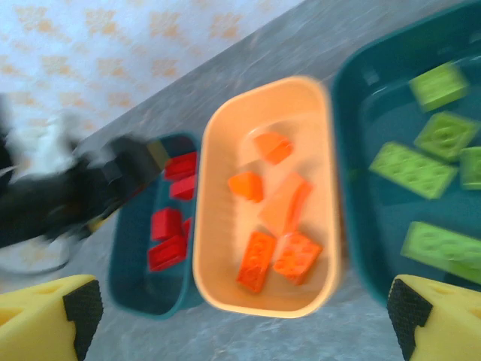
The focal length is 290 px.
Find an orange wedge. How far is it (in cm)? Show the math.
Location: (274, 147)
Edges: (261, 134), (284, 158)
Size in pixels = sqrt((284 - 261)^2 + (158 - 134)^2) = 33 px
Real size ≈ 4.1 cm
Depth = focal length * real size / size in pixels = 290 * 4.1 / 33 = 36.0 cm
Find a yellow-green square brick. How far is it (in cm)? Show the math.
Location: (441, 86)
Edges: (431, 69), (447, 102)
Size in pixels = sqrt((447 - 431)^2 + (102 - 69)^2) = 37 px
Real size ≈ 3.7 cm
Depth = focal length * real size / size in pixels = 290 * 3.7 / 37 = 29.0 cm
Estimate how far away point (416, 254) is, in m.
0.26
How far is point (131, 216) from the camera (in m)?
0.46
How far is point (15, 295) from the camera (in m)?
0.07
